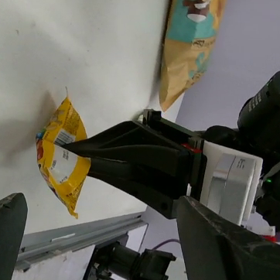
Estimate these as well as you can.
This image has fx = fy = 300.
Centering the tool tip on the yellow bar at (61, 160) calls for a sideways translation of 3.7 centimetres left.
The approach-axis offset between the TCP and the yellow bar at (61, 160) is 8.5 centimetres.
